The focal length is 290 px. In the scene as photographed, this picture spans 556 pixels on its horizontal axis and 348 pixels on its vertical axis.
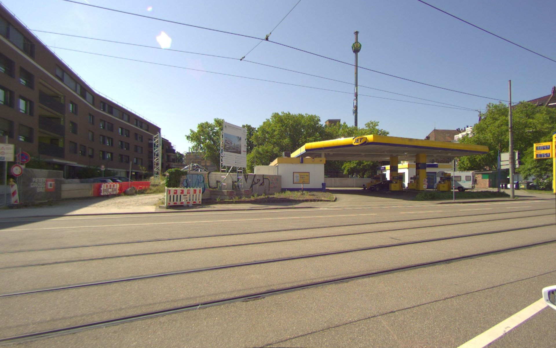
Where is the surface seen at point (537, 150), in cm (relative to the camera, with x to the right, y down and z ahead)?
(3591, -346, 3972)

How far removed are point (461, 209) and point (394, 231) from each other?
27.8ft

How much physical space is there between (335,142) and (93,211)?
72.9 ft

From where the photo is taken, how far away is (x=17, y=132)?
29.8m

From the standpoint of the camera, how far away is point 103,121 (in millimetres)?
56722

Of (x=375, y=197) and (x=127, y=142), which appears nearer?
(x=375, y=197)

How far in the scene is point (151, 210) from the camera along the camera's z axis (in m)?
14.5

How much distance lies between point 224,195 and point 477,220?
14503mm

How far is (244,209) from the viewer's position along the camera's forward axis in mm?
15030

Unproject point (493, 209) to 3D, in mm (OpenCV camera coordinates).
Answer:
(10727, 1633, 14342)

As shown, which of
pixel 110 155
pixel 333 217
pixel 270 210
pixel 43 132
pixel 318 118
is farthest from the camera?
pixel 318 118

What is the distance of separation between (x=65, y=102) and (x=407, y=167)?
55879 mm

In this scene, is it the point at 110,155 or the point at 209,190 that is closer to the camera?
the point at 209,190

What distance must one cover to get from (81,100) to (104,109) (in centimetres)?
964

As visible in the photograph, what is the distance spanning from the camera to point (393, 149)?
115 feet

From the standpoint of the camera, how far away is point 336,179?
63554 millimetres

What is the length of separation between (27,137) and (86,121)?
18644 mm

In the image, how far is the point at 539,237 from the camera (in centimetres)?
757

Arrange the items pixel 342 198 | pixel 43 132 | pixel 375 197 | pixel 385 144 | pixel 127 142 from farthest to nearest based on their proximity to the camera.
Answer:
pixel 127 142
pixel 43 132
pixel 385 144
pixel 375 197
pixel 342 198

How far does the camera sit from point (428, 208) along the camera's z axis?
14.6 meters

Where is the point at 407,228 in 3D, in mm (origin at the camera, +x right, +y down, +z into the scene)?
(3867, 1534, 8660)

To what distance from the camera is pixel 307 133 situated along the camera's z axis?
7154 cm

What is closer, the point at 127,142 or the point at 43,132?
the point at 43,132
